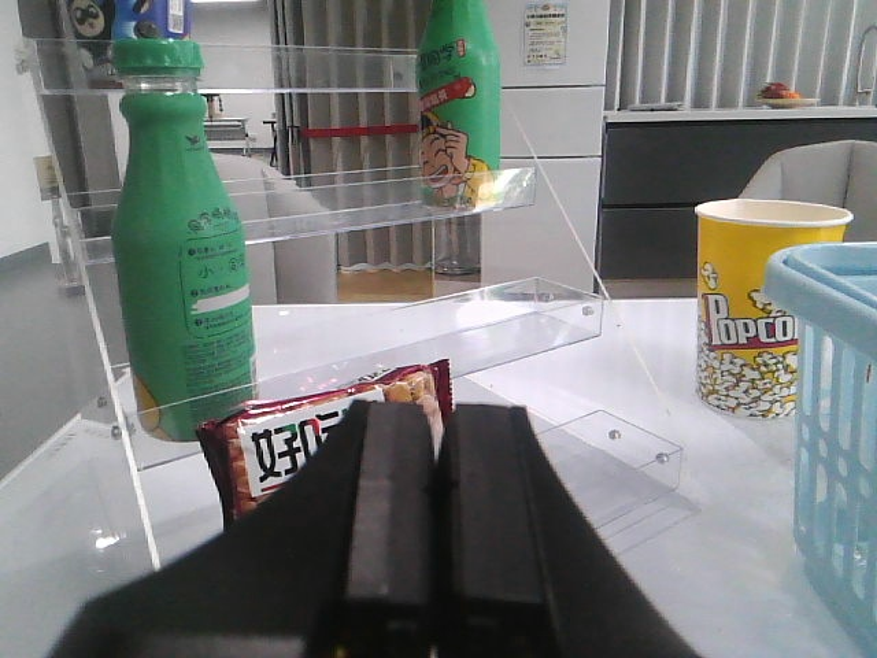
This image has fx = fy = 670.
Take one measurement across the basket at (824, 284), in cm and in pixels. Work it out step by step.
Real size ≈ 19.8 cm
Edges: (820, 244), (820, 594)
Apparent size = 594 − 244 = 350 px
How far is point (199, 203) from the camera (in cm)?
33.9
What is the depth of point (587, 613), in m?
0.067
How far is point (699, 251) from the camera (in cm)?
59.2
